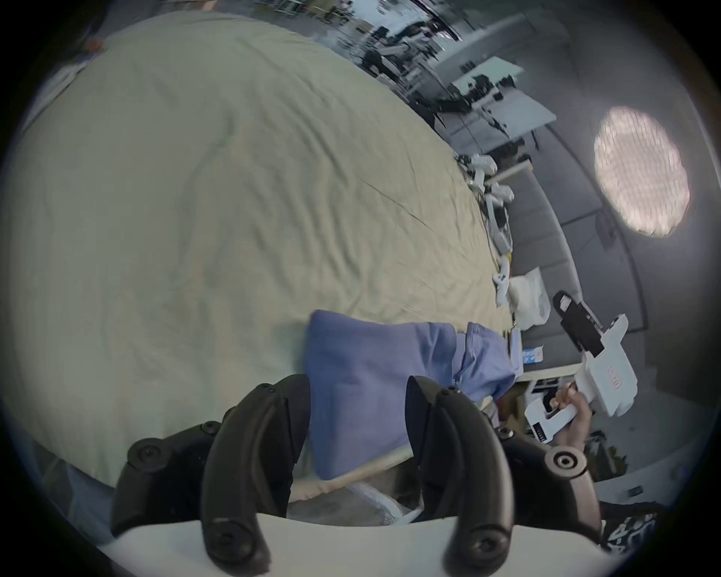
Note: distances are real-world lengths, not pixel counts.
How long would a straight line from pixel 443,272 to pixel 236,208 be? It's about 13.9 inches.
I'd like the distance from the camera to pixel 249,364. I'd estimate 5.7 inches.
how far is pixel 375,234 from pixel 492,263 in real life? I'd say 25.9 inches.
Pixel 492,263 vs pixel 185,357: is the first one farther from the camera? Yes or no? Yes
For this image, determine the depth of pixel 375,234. Maybe 11.0 inches.
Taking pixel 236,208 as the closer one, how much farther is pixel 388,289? Roughly 4.1 inches farther from the camera.
